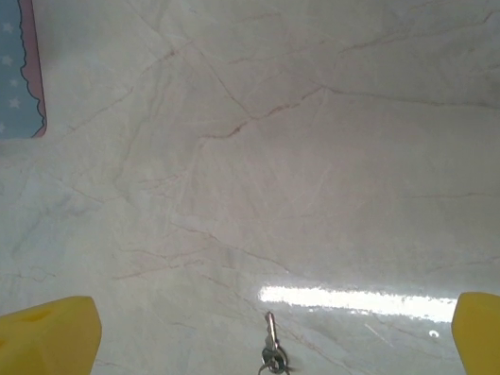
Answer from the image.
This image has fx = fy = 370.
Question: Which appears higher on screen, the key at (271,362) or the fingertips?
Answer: the fingertips

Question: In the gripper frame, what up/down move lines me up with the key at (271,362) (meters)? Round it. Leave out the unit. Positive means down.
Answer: 0.09

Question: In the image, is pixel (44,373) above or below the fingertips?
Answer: below

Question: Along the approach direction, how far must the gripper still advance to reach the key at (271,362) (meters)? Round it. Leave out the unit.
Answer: 0.05

